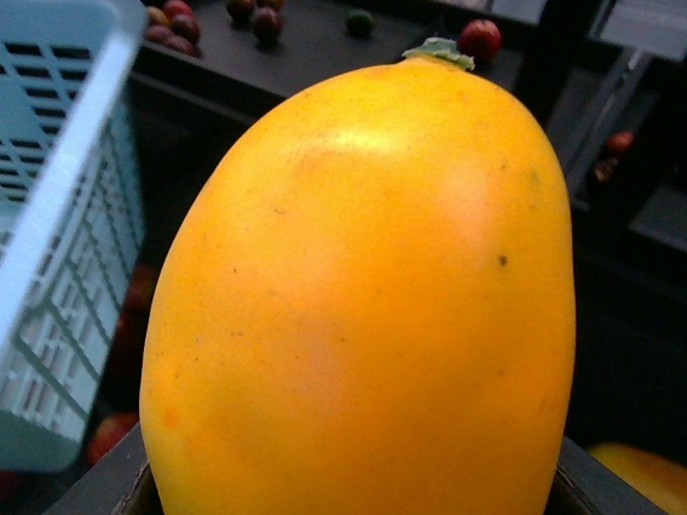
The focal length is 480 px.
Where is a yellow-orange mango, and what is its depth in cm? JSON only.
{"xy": [361, 324], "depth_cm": 5.9}
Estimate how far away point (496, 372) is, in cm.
6.0
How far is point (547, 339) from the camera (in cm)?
6.3
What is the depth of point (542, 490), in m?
0.066
